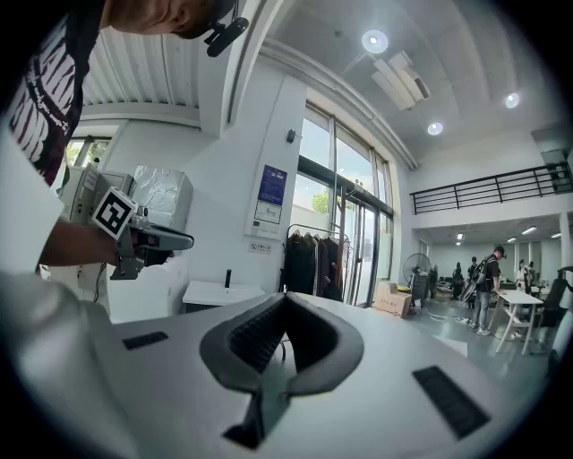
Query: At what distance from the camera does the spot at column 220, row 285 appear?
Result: 45.9 in
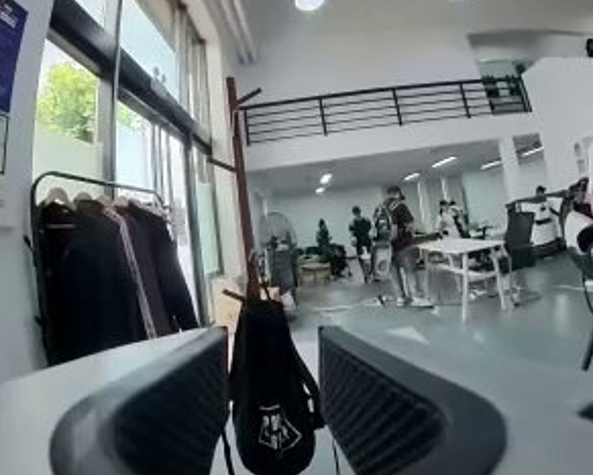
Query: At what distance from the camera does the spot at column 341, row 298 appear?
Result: 186.3 in
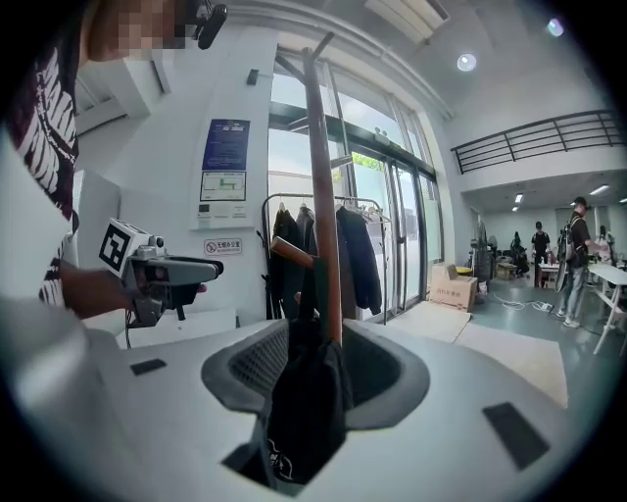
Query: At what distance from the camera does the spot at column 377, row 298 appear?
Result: 33.9 in
